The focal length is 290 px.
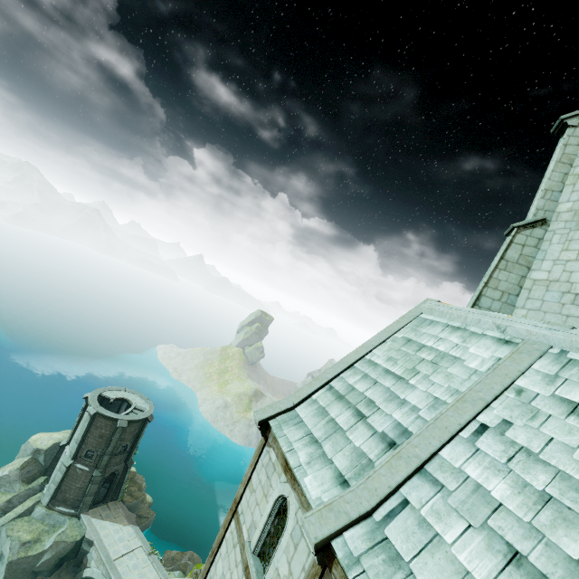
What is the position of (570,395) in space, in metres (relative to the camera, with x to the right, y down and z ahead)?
(5.51, 2.09, 5.68)

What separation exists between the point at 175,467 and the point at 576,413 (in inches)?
2621

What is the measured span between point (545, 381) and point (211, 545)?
57.2 metres

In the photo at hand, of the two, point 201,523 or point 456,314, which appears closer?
point 456,314

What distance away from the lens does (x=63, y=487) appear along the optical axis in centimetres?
2930

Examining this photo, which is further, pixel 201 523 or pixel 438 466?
pixel 201 523

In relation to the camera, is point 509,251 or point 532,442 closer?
point 532,442

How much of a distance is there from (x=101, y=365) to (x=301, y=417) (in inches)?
3428

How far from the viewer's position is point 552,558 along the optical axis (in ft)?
13.0

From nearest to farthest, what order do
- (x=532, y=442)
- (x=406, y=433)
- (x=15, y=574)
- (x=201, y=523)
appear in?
(x=532, y=442), (x=406, y=433), (x=15, y=574), (x=201, y=523)

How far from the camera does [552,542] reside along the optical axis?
161 inches

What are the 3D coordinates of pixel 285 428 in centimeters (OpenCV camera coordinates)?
(-12, 399, 833)

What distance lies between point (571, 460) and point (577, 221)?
26.5 ft

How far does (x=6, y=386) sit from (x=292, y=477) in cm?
8287

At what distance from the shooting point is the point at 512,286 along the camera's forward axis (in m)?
9.96

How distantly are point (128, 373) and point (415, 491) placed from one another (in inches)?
3514

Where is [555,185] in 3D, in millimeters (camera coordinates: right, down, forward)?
(9289, -3643, 10094)

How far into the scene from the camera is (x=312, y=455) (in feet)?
23.5

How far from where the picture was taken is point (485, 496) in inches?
193

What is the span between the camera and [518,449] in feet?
17.4

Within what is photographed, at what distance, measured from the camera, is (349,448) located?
6953 mm

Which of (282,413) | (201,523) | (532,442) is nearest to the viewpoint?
(532,442)

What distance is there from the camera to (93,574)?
26.1 metres
